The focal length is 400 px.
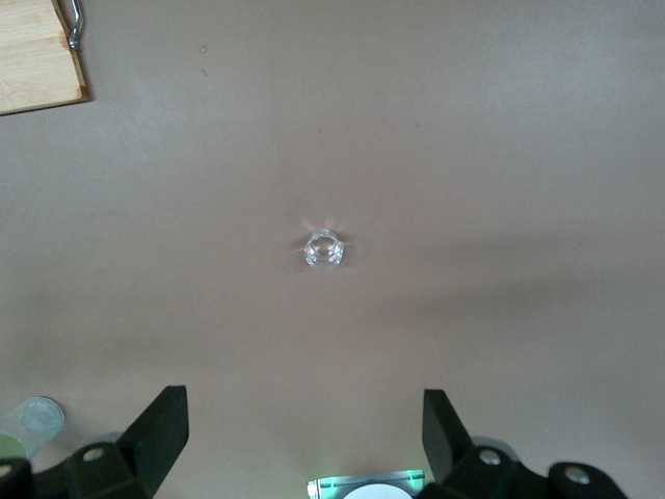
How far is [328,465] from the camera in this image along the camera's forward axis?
664 millimetres

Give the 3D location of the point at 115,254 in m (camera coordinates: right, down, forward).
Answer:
(-0.316, 0.004, 0.577)

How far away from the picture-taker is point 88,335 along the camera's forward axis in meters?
0.604

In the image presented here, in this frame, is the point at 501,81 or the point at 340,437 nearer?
the point at 501,81

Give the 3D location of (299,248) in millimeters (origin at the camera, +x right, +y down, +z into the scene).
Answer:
(-51, -3, 580)

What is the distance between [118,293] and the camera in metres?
0.590

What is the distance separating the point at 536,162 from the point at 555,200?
62mm

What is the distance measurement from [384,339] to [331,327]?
0.083 m

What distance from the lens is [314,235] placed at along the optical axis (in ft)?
1.890

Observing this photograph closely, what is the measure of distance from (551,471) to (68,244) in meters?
0.647

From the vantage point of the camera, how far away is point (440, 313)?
60.7cm

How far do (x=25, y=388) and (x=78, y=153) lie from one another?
0.380m

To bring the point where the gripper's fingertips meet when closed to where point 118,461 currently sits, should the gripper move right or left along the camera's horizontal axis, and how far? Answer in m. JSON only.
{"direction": "left", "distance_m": 0.047}

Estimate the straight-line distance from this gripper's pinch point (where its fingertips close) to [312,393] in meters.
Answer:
0.498

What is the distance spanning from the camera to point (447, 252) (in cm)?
58.5

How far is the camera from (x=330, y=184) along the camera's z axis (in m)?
0.560

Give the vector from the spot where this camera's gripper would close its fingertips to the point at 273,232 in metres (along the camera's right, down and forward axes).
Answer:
(-0.076, -0.087, 0.410)

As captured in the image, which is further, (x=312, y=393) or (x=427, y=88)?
(x=312, y=393)

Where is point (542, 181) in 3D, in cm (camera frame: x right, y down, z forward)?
(29.4, -9.9, 56.5)

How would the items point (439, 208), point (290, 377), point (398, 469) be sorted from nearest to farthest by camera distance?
point (439, 208), point (290, 377), point (398, 469)

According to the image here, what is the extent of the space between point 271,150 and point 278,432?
0.443 m

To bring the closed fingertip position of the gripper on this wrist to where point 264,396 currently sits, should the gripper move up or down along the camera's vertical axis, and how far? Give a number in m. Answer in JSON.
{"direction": "down", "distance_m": 0.169}

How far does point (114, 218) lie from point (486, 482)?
1.945 ft

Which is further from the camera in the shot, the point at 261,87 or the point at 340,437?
the point at 340,437

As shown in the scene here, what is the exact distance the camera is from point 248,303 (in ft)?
1.959

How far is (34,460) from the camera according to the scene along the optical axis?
2.128 feet

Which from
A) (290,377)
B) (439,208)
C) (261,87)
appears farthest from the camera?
(290,377)
